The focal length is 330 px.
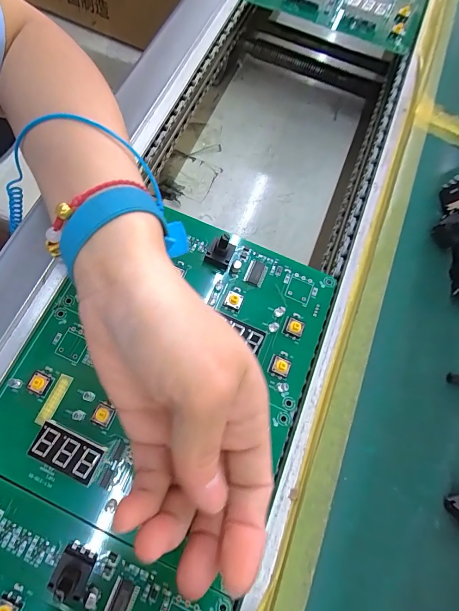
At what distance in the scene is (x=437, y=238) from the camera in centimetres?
26.6

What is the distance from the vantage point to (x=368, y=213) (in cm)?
27.1

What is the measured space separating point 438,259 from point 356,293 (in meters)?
0.073

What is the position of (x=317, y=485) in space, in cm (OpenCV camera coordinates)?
(4.4, 9.8, 18.9)

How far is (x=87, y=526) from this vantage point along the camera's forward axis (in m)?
0.168

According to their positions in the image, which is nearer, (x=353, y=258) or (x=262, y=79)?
(x=353, y=258)

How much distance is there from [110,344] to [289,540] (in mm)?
140

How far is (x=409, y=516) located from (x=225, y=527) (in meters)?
0.121

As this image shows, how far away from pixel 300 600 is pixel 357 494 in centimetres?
6.0

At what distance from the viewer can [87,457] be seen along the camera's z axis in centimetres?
16.8

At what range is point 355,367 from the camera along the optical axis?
21.5 centimetres

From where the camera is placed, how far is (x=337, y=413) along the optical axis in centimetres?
20.2

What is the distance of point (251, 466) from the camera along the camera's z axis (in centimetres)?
14.3

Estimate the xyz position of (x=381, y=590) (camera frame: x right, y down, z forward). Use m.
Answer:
(0.075, 0.149, 0.186)

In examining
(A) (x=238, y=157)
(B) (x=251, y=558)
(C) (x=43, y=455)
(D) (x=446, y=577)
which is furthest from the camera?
(A) (x=238, y=157)

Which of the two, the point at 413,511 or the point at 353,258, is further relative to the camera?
the point at 353,258

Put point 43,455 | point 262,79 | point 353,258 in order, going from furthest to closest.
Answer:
point 262,79 > point 353,258 > point 43,455

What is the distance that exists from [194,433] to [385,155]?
0.281 metres

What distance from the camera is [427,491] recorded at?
0.209m

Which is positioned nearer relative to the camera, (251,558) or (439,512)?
(251,558)

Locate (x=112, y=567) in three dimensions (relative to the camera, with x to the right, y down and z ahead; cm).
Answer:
(-6.4, 13.9, 16.5)

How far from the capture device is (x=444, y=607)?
19.3 cm

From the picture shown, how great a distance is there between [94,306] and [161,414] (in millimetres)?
58
